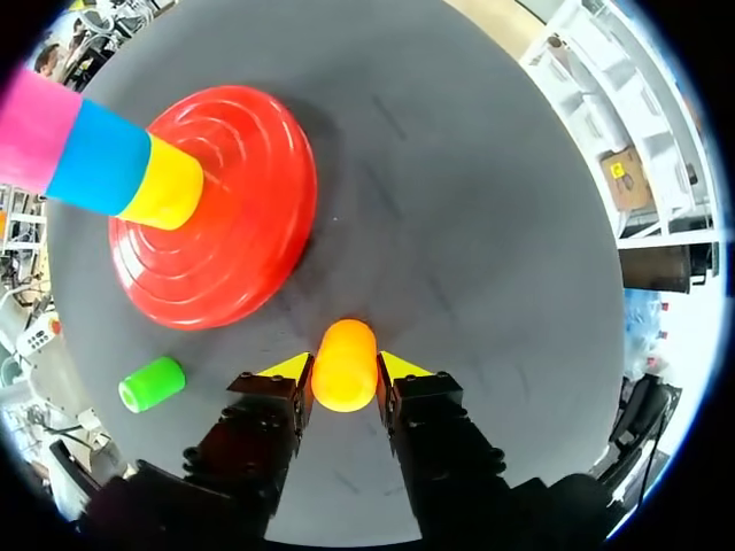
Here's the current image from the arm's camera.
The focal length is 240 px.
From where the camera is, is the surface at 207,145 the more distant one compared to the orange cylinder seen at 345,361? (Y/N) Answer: Y
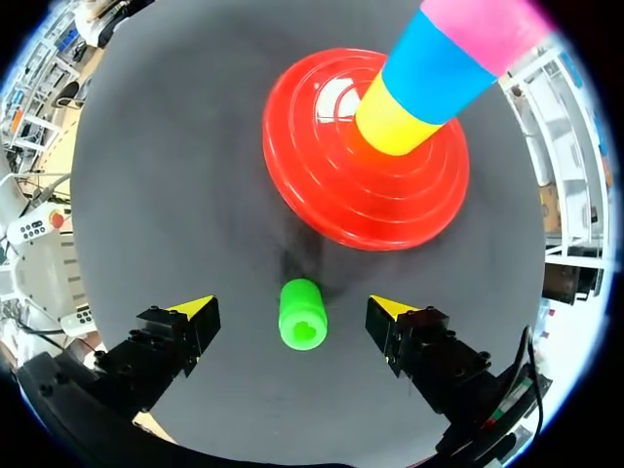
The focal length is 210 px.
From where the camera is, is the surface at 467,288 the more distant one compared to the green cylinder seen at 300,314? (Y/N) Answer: Y
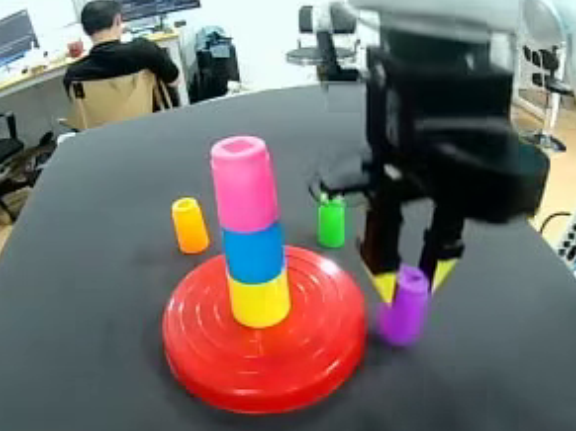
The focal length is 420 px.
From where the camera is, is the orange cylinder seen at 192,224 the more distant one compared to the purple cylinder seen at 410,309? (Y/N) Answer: Y
